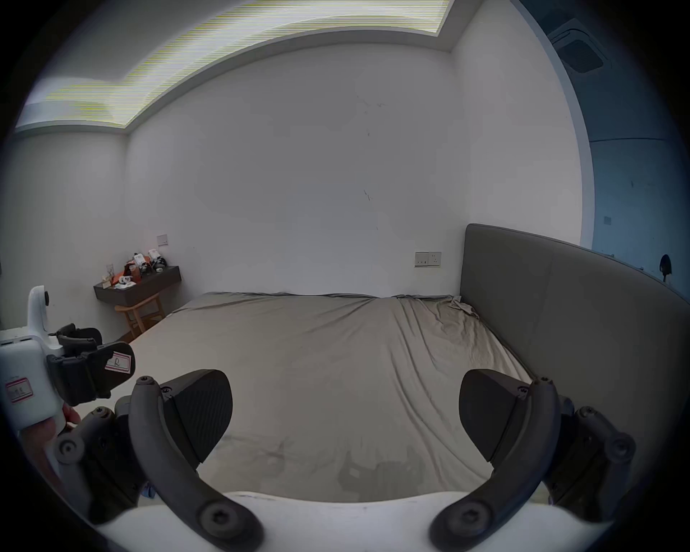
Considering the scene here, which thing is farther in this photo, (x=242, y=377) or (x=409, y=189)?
(x=409, y=189)

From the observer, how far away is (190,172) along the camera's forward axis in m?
1.165

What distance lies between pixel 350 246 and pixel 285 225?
44.5 cm

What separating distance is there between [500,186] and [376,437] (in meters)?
1.217

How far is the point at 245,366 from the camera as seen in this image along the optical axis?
70.9cm

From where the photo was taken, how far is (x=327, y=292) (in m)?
1.386

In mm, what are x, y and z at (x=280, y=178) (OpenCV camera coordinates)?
(-408, -626, 1169)

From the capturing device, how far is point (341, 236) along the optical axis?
1261 millimetres

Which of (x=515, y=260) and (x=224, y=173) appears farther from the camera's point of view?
(x=224, y=173)

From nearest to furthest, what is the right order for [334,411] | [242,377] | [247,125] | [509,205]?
[334,411] → [242,377] → [509,205] → [247,125]

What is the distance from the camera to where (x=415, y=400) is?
55.0 centimetres

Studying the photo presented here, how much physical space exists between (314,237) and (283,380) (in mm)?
881

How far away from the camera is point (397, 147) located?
41.73 inches

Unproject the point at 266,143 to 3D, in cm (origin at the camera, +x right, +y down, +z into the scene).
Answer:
(-51.7, -87.3, 109.5)

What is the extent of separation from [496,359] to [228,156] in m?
1.935

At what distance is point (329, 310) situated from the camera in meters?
1.179

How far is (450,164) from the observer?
3.466 feet

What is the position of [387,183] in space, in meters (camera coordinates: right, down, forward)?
(0.258, -0.560, 1.138)

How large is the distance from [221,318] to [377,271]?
3.351ft

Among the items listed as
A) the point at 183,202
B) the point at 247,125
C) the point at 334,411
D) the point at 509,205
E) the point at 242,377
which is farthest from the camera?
the point at 183,202

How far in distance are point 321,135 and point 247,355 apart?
4.185 feet

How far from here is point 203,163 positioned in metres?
1.143
